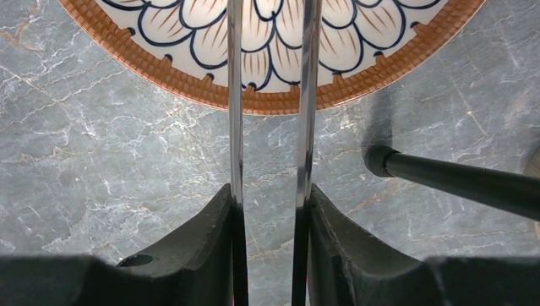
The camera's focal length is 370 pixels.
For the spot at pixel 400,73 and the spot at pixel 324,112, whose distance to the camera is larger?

The spot at pixel 324,112.

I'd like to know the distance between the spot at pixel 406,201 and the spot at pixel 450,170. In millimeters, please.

105 millimetres.

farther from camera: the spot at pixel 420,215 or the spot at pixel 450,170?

The spot at pixel 420,215.

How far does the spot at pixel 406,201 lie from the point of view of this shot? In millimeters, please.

243 millimetres.

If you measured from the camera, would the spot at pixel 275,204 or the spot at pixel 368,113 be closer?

The spot at pixel 368,113.

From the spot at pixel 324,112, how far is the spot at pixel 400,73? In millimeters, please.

60 millimetres.

